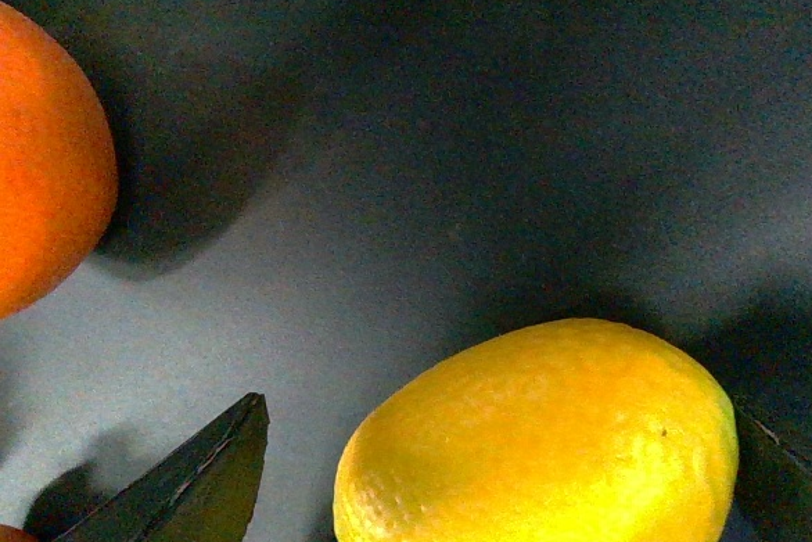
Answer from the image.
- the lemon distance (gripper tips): 2 cm.
